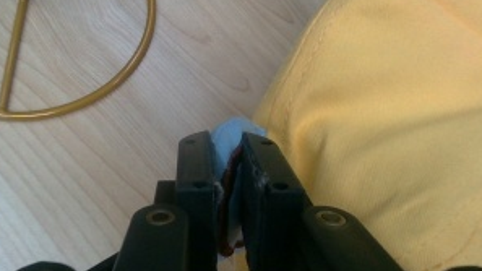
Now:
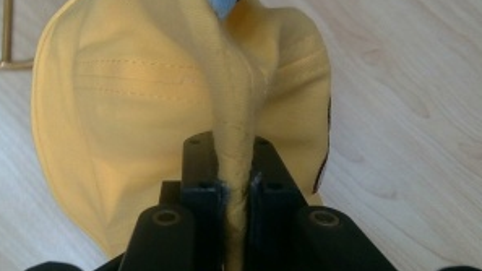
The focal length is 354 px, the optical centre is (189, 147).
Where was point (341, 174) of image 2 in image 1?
hidden
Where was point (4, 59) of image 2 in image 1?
out of view
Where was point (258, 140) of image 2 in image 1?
moved
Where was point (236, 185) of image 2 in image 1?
moved
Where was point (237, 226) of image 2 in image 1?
moved
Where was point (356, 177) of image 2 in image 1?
hidden
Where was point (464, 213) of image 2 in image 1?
out of view
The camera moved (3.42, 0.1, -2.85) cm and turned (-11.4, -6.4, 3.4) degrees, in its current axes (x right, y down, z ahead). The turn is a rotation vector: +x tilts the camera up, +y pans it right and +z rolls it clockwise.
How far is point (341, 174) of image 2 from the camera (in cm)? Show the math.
In image 1: hidden, so can't triangulate
Estimated depth ≈ 24.0 cm
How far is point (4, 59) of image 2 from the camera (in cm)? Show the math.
In image 1: out of view, so can't triangulate
Estimated depth ≈ 23.0 cm
